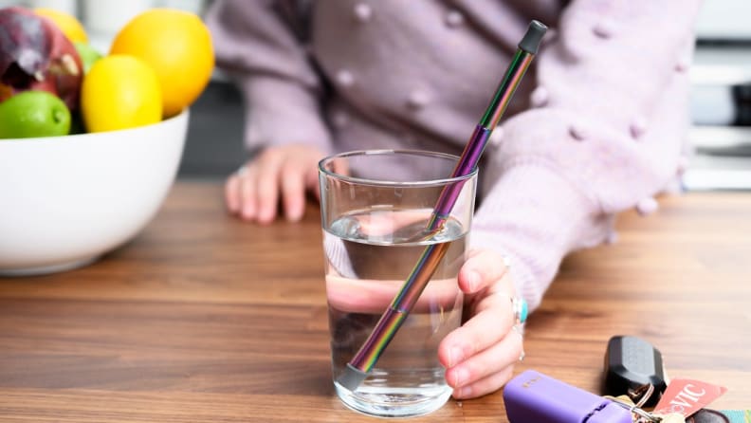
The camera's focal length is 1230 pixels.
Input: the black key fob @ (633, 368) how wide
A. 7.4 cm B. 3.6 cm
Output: B
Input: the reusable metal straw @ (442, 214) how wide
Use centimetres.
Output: 0.7 cm
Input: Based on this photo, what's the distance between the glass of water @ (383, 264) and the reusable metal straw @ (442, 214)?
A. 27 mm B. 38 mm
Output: B
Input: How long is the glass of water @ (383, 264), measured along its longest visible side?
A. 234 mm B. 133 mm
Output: B
